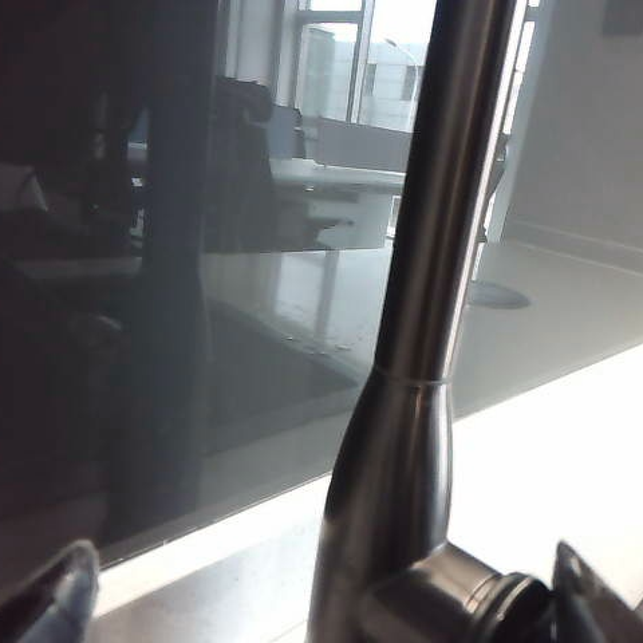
Q: In the left-right direction, how far is the lever handle at 474,603 from the fingers?
A: 35 mm right
Q: How much more must the gripper move forward for its fingers to be level with the lever handle at 474,603?
A: approx. 45 mm
